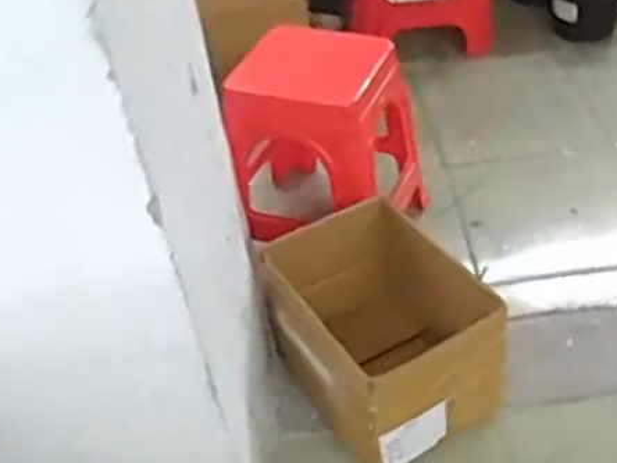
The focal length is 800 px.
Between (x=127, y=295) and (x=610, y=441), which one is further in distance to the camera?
(x=610, y=441)

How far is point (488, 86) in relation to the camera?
6.950ft

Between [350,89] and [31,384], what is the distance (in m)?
0.94

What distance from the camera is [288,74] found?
5.314ft

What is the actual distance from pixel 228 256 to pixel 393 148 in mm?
704

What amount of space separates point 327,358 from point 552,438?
388 mm

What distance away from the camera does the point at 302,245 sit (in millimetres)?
1386

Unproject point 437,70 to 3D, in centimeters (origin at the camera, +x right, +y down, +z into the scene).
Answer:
(34.6, -42.4, 218.5)

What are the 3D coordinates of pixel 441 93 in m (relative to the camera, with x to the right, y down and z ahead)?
(0.342, -0.347, 2.083)

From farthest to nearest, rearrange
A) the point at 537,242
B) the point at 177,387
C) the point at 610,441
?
the point at 537,242 → the point at 610,441 → the point at 177,387

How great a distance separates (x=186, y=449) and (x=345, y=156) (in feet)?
2.19

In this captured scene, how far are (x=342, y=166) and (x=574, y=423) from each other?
1.987ft

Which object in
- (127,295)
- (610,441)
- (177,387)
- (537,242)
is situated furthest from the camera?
(537,242)

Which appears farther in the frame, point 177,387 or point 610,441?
point 610,441

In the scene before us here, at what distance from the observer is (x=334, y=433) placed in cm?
134.4

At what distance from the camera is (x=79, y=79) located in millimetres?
697

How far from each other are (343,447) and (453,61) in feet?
4.29

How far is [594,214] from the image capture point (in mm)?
1738

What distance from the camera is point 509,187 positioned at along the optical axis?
70.86 inches

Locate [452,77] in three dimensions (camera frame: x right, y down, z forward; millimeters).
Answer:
(383, -403, 2160)

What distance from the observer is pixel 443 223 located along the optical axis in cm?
173.8

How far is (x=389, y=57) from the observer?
1.61m
